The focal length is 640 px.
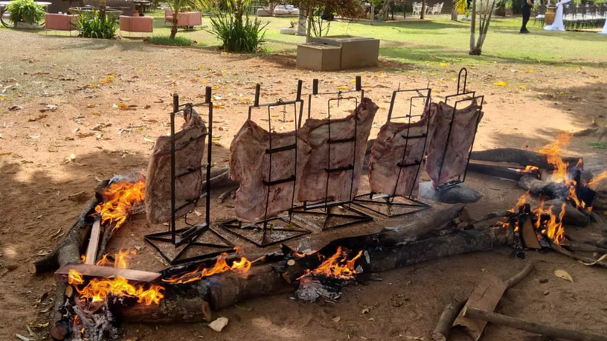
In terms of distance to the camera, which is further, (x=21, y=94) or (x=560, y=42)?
(x=560, y=42)

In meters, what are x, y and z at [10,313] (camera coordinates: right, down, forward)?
(-1.97, 0.97, 4.14)

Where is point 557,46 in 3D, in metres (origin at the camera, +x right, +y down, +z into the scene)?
(8.42, -4.15, 22.18)

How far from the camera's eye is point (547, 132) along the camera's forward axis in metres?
9.84

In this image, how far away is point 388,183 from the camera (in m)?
5.66

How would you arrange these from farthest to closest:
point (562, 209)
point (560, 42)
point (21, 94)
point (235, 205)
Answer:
point (560, 42), point (21, 94), point (562, 209), point (235, 205)

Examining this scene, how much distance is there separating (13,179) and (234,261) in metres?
3.41

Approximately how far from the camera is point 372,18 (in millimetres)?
30625

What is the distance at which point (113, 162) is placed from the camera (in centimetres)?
743

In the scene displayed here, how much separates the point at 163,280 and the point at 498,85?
35.3ft

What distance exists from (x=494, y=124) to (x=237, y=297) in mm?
6860

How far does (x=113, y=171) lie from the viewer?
7081 millimetres

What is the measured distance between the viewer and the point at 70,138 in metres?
8.34

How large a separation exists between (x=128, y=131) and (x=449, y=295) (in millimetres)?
5536

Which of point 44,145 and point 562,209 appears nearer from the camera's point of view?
point 562,209

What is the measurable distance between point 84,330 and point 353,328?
1.73 meters

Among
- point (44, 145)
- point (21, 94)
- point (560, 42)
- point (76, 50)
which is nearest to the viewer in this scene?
point (44, 145)

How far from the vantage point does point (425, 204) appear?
6.09 metres

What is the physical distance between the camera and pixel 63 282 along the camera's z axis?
13.5 ft

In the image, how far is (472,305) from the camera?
4.40m

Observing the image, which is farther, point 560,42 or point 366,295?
point 560,42

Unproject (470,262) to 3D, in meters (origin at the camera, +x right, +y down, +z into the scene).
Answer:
(1.33, 0.74, 5.31)

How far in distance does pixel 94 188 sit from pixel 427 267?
11.1 ft
